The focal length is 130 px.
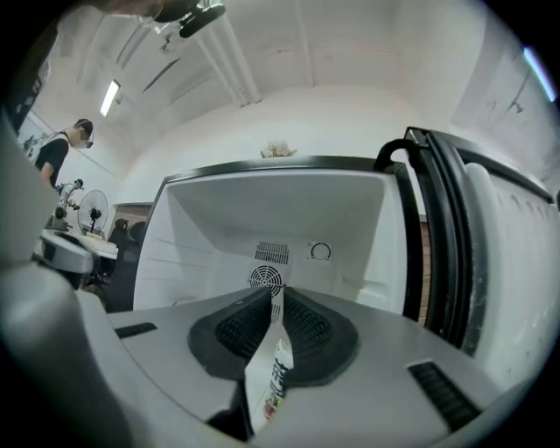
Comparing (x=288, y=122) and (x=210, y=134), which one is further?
(x=210, y=134)

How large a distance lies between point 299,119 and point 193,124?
1780mm

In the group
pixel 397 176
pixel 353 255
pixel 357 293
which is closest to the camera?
pixel 397 176

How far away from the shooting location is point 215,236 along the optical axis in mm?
362

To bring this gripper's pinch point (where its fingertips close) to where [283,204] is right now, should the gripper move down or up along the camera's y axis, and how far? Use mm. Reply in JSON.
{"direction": "up", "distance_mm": 80}

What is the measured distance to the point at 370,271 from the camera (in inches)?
5.23

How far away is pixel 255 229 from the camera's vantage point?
340 millimetres

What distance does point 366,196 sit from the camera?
0.440 ft

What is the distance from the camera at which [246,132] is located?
1041 mm

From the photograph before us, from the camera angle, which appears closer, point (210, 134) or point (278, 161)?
point (278, 161)

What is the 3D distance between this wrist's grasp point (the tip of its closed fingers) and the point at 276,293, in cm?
22.2

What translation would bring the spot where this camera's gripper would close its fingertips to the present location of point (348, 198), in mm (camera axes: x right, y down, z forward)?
(90, -82, 41)

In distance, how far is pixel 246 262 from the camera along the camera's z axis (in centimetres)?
34.4

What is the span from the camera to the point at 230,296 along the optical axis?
7.9 cm

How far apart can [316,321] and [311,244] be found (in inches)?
10.00

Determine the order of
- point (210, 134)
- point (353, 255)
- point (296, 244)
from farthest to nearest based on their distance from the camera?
point (210, 134) > point (296, 244) > point (353, 255)

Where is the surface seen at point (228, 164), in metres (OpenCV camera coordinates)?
(-0.075, -0.083, 0.176)

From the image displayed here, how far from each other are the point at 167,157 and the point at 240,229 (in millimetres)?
2004

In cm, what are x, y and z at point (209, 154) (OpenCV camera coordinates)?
(-66.1, -63.1, 107.0)

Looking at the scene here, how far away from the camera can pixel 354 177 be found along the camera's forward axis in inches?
4.97

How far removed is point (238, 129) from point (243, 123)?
10.5 cm

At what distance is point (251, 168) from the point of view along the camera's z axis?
16.2cm

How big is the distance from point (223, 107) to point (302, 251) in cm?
230.3

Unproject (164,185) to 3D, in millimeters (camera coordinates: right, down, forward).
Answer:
(-242, -77, 219)

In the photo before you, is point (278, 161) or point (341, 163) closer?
point (341, 163)

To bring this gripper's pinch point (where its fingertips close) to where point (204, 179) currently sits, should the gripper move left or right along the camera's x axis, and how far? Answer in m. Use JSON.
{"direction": "left", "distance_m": 0.110}

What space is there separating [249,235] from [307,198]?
0.788ft
